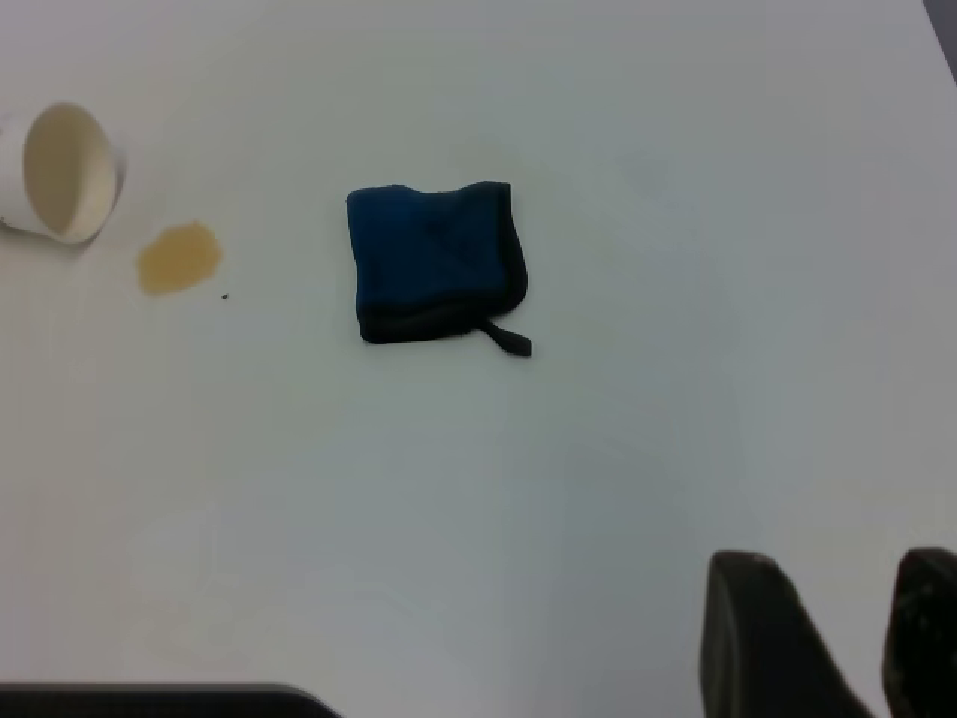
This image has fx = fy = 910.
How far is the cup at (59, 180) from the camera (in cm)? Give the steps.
Actual size ≈ 8.7 cm
Edges: (59, 103), (59, 240)
Size in pixels = 240 - 103 = 137 px
Distance from the camera = focal length * actual size / size in pixels = 910 * 8.7 / 137 = 57.8 cm
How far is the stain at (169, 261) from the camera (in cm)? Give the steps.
Actual size ≈ 5.5 cm
Edges: (139, 277), (215, 239)
Size in pixels = sqrt((215 - 139)^2 + (277 - 239)^2) = 85 px
Distance from the camera = focal length * actual size / size in pixels = 910 * 5.5 / 85 = 58.9 cm
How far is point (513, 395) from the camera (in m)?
0.533
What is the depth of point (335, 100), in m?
0.685
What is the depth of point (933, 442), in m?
0.500
